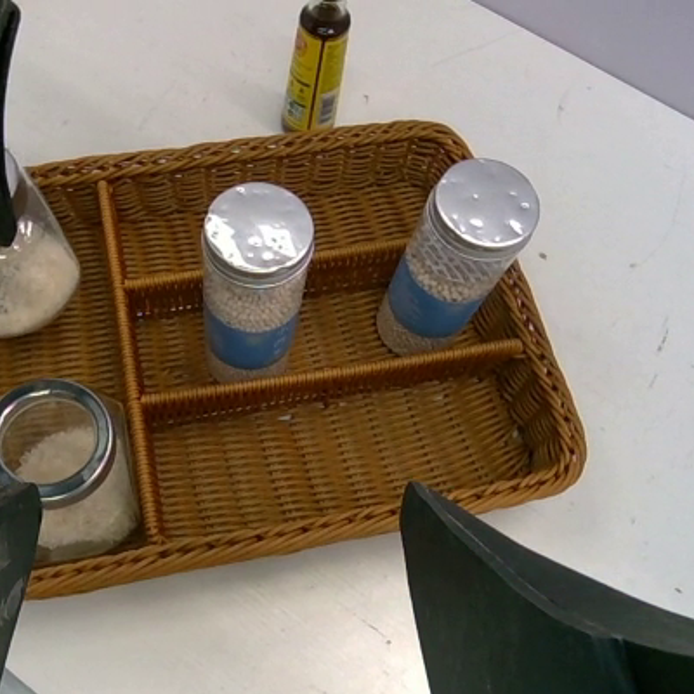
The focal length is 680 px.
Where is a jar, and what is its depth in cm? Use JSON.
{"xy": [479, 221], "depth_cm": 35.7}
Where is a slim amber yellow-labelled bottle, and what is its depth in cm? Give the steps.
Pixel: (321, 47)
Edge pixels: (293, 62), (342, 70)
Size in the image = √((342 - 293)² + (70 - 62)²) = 50 px
True size ≈ 3.8 cm
Depth = focal length × true size / size in the image = 680 × 3.8 / 50 = 51.7 cm
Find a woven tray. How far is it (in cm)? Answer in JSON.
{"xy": [271, 467], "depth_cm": 46.0}
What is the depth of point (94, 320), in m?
0.495
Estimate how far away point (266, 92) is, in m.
0.589
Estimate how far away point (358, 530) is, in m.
0.392
